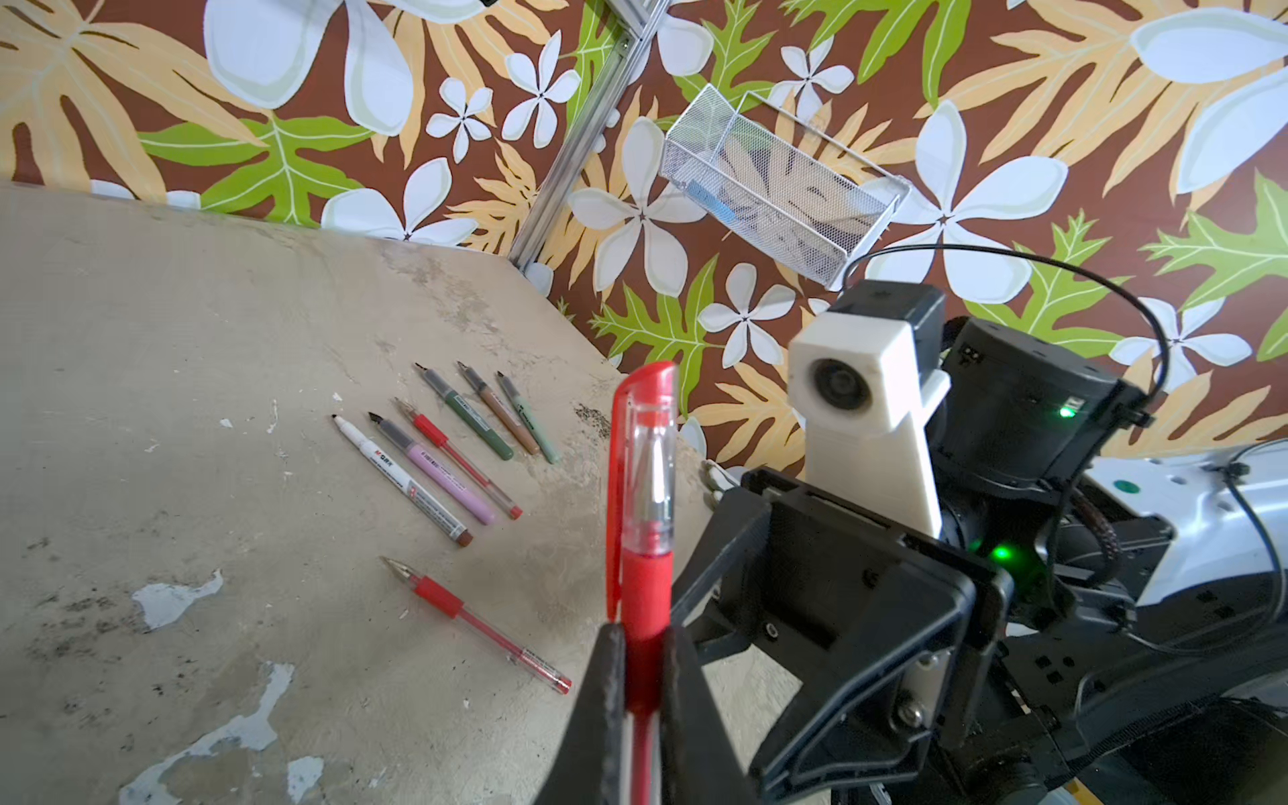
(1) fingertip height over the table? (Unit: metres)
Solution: 0.193m
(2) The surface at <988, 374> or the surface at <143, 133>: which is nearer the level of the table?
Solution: The surface at <143, 133>
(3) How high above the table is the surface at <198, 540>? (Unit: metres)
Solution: 0.000m
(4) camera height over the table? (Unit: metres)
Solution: 0.267m
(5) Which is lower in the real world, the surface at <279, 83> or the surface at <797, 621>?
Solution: The surface at <279, 83>
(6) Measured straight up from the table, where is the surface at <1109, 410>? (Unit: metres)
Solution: 0.299m
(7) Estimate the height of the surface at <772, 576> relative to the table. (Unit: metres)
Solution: 0.174m
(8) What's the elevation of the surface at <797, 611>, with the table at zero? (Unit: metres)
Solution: 0.173m
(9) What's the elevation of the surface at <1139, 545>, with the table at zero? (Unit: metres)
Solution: 0.271m
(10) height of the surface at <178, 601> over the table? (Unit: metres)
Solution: 0.000m
